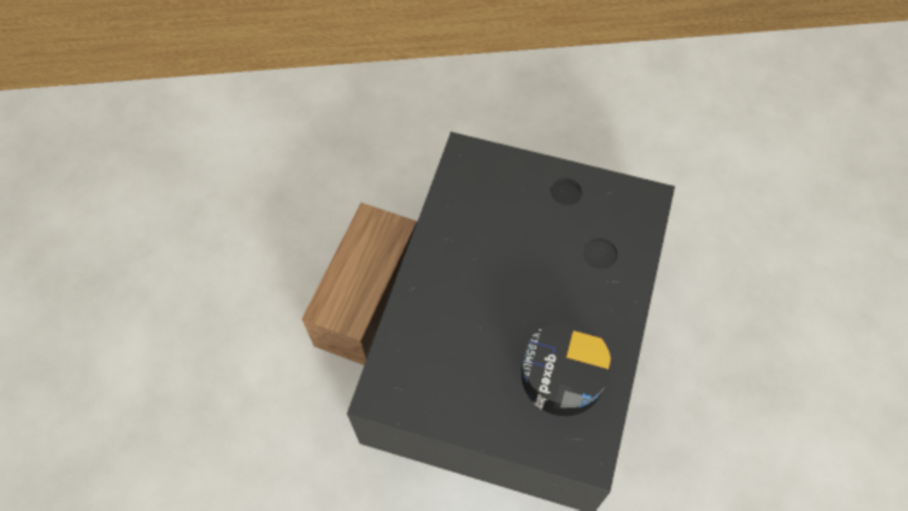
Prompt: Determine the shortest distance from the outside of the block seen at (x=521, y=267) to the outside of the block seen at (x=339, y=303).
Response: 0.004 metres

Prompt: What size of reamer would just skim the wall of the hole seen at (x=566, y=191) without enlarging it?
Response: 0.019 metres

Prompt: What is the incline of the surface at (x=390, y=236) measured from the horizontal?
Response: 0 degrees

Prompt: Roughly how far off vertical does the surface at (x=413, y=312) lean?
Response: 90 degrees

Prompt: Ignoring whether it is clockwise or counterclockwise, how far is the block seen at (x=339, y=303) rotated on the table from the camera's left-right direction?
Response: 69 degrees

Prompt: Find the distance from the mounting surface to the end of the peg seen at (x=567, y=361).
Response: 0.021 metres

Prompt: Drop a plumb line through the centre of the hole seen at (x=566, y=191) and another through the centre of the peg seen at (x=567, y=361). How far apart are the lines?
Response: 0.115 metres

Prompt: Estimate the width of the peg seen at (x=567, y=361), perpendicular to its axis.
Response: 0.045 metres

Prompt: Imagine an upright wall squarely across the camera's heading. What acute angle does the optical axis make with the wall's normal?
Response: 63 degrees

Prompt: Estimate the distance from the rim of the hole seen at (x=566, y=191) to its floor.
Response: 0.006 metres

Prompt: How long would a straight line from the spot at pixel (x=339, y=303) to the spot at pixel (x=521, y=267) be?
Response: 0.108 metres

